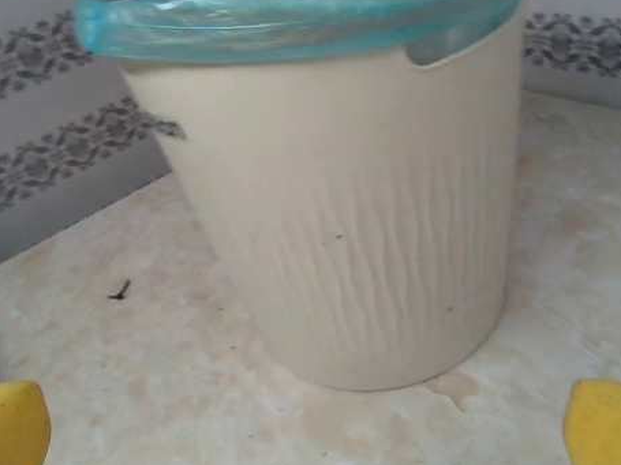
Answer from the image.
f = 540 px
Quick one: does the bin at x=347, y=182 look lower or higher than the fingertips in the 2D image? Higher.
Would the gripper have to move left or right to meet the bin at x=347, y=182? Right.
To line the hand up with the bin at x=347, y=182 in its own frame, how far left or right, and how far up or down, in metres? Right 0.023 m / down 0.038 m.
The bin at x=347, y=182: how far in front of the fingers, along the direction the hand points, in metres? 0.187 m.
